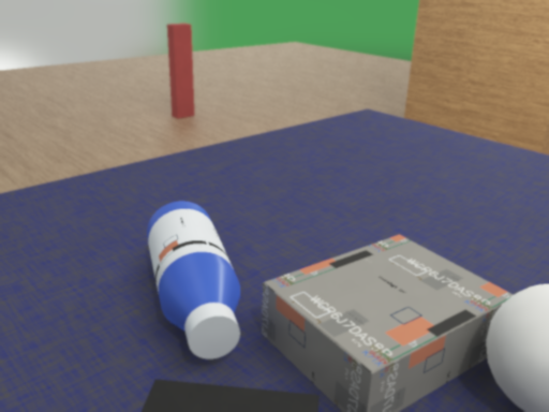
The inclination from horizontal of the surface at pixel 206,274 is 26°.
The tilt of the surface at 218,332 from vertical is 0°.
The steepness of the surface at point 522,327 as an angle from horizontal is 52°.
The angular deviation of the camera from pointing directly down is 66°.
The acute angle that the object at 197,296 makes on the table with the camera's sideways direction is 73°.
